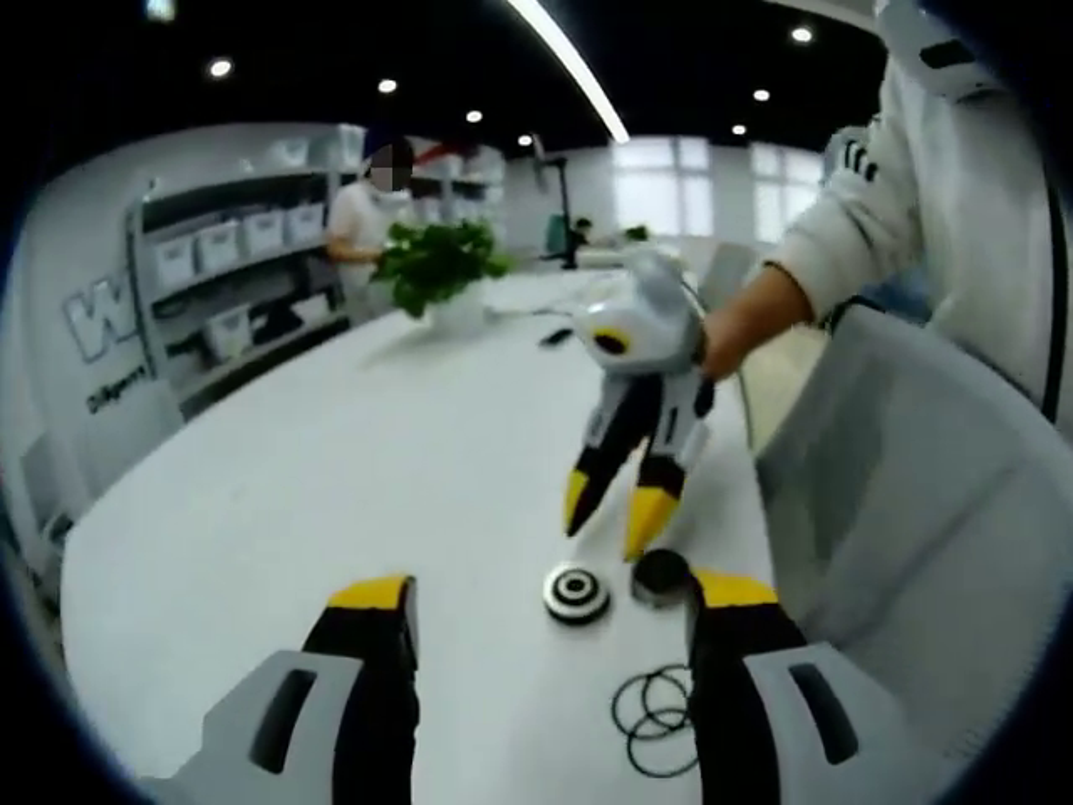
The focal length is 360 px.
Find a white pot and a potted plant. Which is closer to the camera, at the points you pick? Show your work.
White pot: at (456, 317), depth ≈ 81.8 cm
Potted plant: at (433, 264), depth ≈ 72.1 cm
Depths: 72.1 < 81.8
Answer: potted plant
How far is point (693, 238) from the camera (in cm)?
431.0
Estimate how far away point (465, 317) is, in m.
0.828
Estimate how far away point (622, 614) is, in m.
0.202
